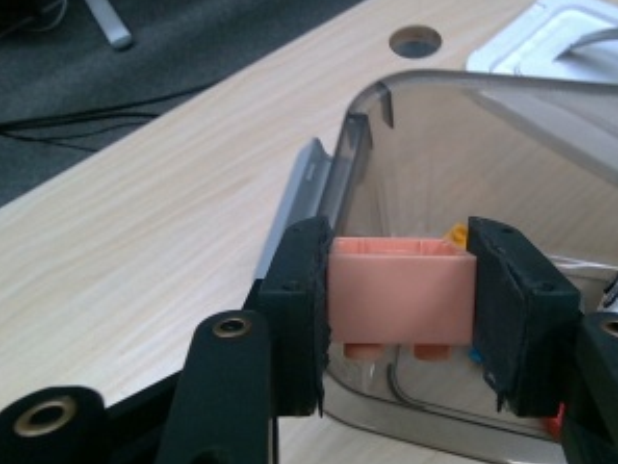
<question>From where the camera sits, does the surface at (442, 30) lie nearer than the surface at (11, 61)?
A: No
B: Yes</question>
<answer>B</answer>
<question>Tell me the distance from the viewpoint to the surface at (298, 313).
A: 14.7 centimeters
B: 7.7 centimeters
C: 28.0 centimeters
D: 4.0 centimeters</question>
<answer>B</answer>
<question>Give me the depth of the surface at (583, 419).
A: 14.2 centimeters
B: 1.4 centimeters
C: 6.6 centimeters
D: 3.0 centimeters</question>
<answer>C</answer>
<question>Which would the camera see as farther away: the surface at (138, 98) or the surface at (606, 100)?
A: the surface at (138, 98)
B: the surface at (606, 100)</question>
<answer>A</answer>
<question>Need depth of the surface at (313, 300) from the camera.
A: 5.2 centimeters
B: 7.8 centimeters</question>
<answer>B</answer>
